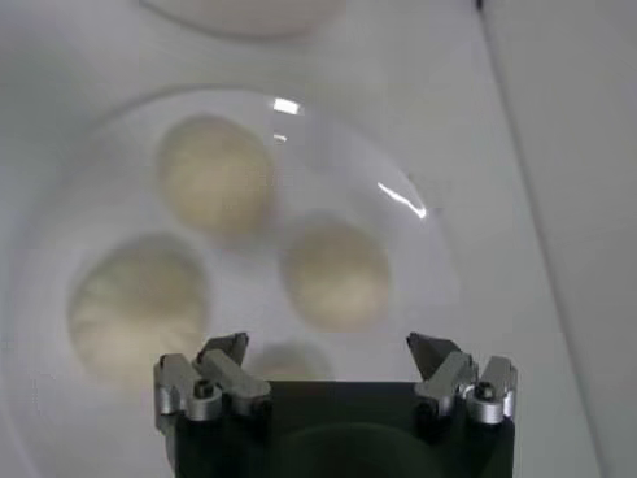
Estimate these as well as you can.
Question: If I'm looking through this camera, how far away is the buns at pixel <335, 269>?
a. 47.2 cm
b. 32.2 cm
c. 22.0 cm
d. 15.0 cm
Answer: b

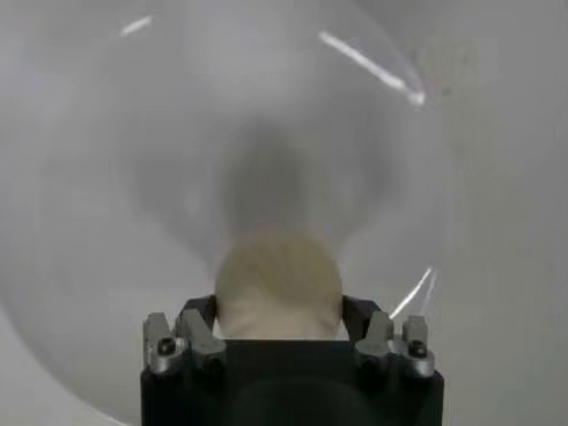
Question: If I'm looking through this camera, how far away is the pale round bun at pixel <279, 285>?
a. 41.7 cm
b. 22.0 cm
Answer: b

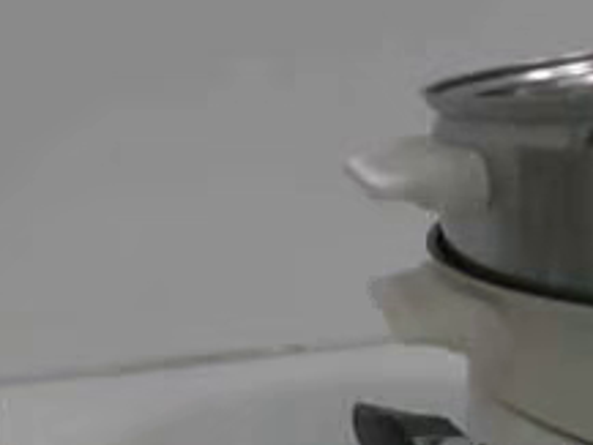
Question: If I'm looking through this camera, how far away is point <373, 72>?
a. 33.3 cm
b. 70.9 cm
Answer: b

